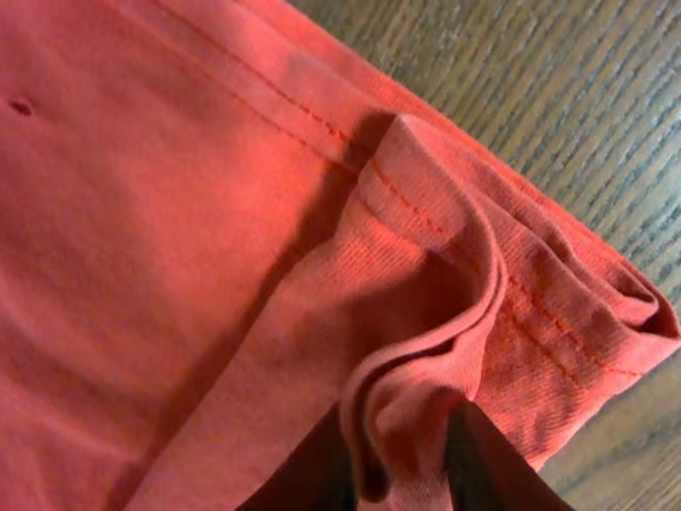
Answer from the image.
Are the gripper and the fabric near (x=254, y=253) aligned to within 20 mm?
No.
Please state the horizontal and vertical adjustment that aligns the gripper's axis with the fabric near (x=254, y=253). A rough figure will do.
Shift 3 cm left and 3 cm up.
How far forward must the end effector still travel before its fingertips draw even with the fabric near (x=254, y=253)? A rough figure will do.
2 cm from the fingertips.
